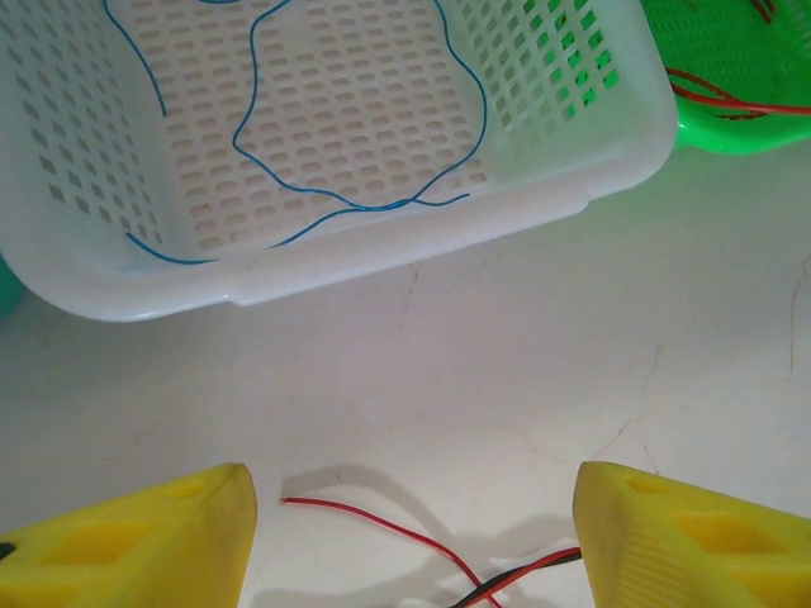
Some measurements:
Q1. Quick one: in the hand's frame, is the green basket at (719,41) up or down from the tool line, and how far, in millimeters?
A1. up by 89 millimeters

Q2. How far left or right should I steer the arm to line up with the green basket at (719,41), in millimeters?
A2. right by 227 millimeters

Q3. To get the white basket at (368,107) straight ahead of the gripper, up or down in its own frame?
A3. up

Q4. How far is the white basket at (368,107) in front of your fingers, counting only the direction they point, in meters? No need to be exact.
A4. 0.25 meters

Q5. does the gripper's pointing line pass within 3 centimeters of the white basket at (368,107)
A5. nope

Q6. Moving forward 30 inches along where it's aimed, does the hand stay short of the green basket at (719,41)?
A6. nope

